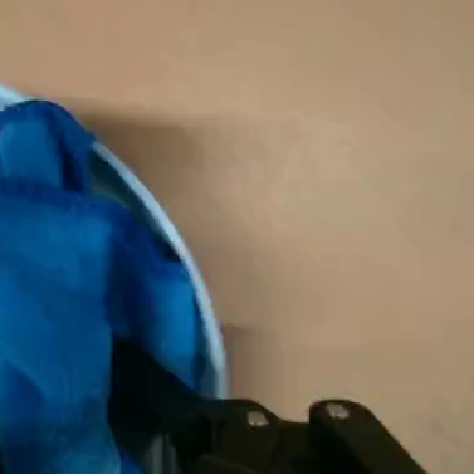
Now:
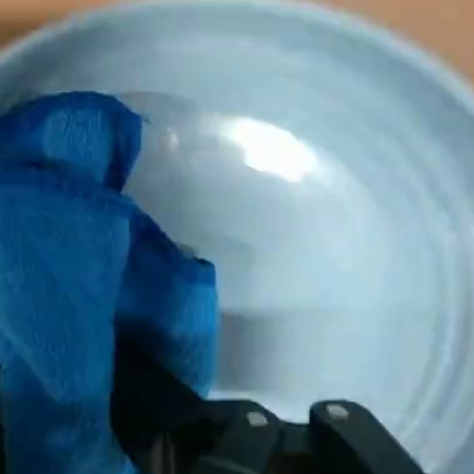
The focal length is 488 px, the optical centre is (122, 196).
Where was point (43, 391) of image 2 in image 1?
moved
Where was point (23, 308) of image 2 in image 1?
moved
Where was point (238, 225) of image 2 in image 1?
out of view
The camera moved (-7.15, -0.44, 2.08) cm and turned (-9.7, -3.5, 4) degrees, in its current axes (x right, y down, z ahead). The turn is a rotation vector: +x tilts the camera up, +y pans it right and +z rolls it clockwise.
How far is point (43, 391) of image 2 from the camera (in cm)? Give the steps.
Same point in image 1: it moved, so can't triangulate
Estimated depth: about 10.7 cm
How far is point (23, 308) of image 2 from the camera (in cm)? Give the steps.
Same point in image 1: it moved, so can't triangulate
Estimated depth: about 10.7 cm
